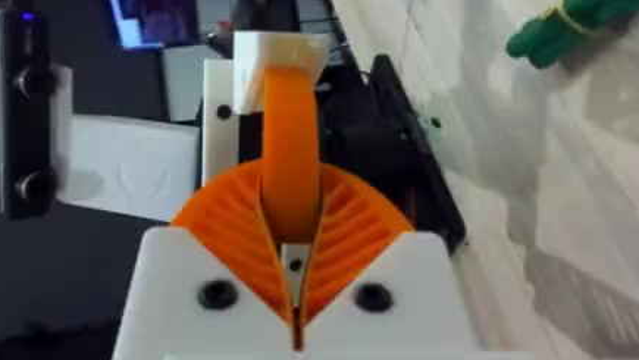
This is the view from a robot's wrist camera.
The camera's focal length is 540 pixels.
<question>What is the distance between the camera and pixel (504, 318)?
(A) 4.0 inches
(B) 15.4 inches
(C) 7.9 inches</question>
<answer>B</answer>
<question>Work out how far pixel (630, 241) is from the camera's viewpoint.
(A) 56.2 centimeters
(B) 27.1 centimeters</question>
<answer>B</answer>
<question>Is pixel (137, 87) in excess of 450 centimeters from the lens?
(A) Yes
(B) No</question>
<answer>B</answer>
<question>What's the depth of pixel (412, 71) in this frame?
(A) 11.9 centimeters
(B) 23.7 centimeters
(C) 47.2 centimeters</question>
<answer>C</answer>
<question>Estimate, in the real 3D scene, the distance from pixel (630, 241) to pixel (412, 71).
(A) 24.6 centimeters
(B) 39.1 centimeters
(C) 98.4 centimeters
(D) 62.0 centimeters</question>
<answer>A</answer>
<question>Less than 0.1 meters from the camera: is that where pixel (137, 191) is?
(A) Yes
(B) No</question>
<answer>B</answer>
